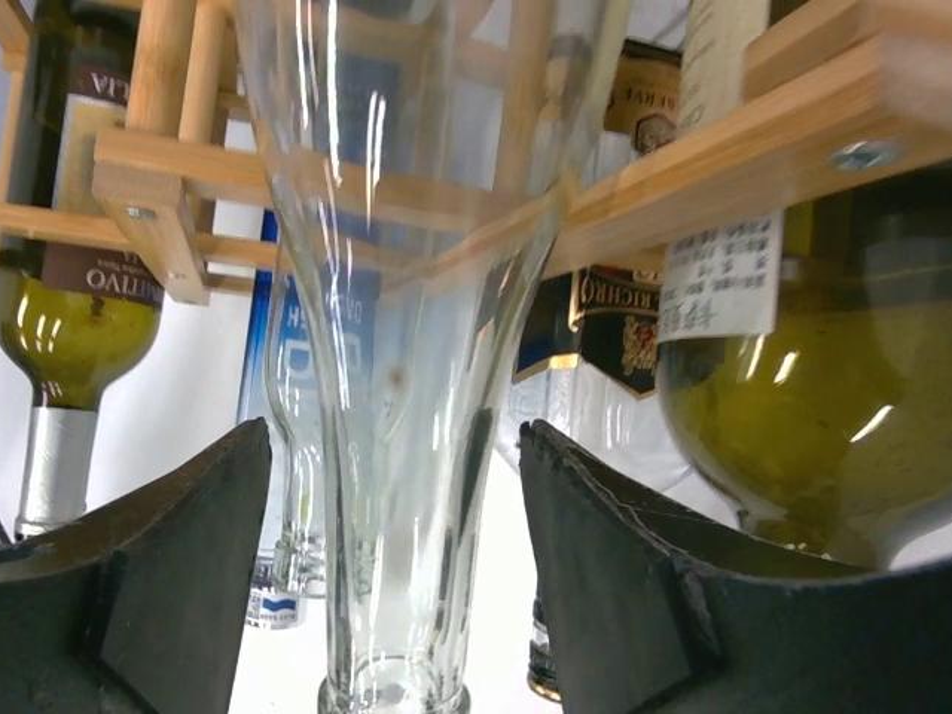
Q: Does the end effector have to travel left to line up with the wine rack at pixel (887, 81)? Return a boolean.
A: False
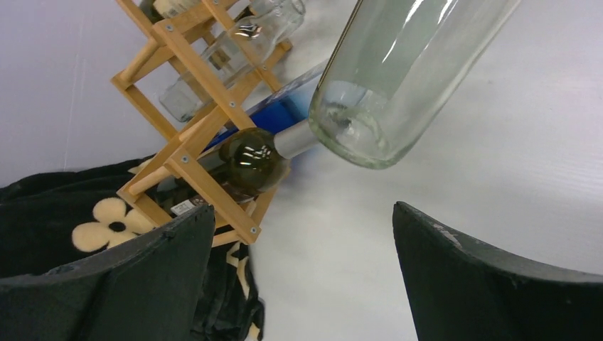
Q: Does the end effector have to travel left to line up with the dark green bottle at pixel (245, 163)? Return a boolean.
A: True
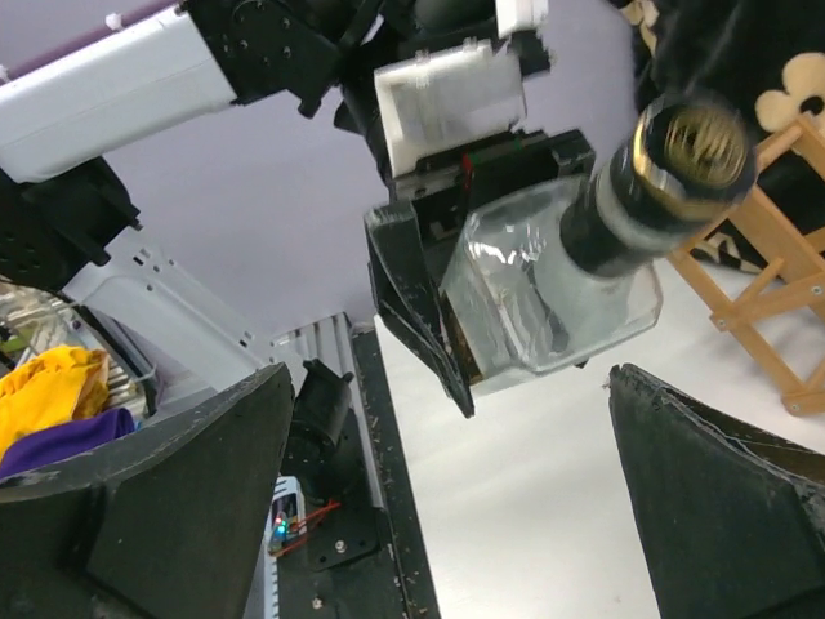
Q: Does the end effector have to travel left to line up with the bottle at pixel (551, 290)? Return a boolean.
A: False
